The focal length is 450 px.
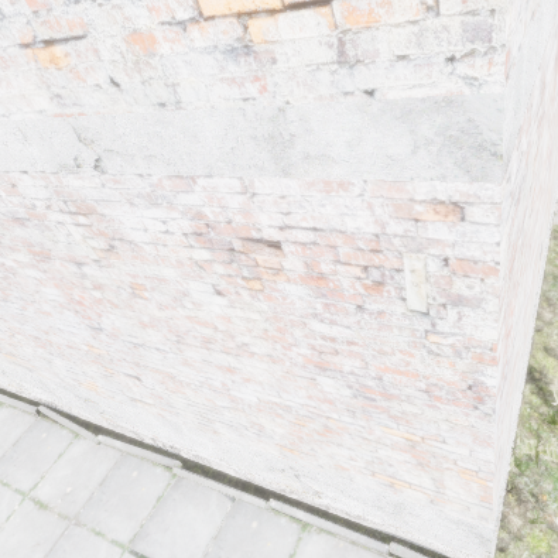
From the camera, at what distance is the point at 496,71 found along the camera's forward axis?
1227 mm

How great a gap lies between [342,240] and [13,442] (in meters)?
7.61

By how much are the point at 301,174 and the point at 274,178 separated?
0.46 ft

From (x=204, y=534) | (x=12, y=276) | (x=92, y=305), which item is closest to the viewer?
(x=92, y=305)

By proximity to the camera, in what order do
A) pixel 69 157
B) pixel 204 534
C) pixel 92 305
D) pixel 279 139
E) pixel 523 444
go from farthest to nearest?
pixel 204 534 → pixel 523 444 → pixel 92 305 → pixel 69 157 → pixel 279 139

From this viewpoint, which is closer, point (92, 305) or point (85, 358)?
point (92, 305)

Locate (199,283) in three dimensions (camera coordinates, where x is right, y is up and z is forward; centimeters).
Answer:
(-46, -3, 285)

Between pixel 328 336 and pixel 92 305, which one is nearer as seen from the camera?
pixel 328 336

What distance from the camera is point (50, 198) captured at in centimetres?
299

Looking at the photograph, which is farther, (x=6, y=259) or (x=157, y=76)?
(x=6, y=259)

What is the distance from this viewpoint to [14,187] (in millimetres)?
3104

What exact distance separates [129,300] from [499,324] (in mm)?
2609

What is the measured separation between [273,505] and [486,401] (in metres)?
3.77

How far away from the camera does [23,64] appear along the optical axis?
2.24 meters

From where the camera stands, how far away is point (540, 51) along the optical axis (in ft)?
6.48

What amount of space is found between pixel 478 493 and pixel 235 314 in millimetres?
2178

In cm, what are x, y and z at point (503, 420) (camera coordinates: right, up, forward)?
(157, -99, 292)

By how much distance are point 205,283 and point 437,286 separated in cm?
145

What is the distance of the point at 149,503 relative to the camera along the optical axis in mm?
5993

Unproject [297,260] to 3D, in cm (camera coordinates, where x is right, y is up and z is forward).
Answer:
(11, 9, 224)

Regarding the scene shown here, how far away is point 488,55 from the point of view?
1214mm

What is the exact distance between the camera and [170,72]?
184cm

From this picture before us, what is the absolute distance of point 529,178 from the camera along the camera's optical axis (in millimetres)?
2288
